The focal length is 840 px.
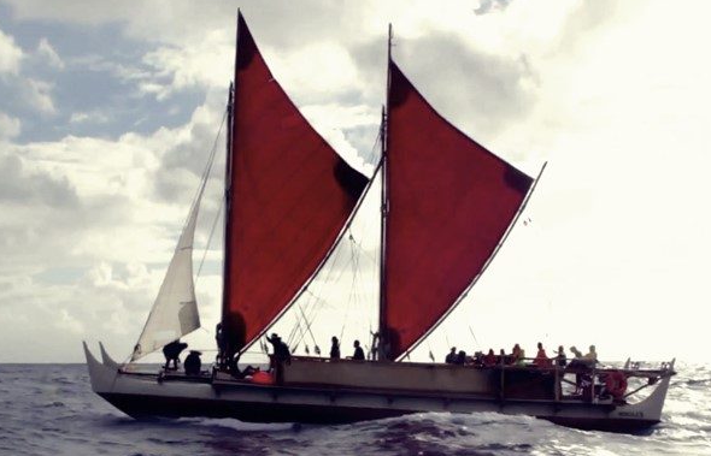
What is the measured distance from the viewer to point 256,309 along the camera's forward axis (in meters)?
33.0

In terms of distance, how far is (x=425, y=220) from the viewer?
34187 millimetres

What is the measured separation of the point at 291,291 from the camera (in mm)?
33219

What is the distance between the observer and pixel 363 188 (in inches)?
1332

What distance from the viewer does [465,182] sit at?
1353 inches

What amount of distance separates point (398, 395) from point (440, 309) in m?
4.60

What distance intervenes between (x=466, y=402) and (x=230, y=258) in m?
10.6

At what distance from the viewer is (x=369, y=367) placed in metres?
31.0

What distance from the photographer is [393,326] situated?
3372 centimetres

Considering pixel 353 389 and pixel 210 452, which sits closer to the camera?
pixel 210 452

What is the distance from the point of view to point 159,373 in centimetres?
3119

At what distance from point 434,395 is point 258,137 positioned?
1223 centimetres

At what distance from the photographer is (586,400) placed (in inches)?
1283

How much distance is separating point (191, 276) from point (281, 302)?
3677mm

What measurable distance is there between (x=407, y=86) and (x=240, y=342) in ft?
41.3

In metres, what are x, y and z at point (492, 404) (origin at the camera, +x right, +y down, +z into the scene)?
(5.11, 6.62, 31.41)

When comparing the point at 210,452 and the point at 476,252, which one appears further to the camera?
the point at 476,252

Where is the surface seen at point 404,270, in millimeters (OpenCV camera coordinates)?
(1966, 1698, 33844)

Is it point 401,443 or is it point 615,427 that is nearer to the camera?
point 401,443

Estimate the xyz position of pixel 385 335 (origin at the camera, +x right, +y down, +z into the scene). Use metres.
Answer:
(1.18, 4.30, 33.72)

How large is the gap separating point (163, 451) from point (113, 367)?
24.5 feet
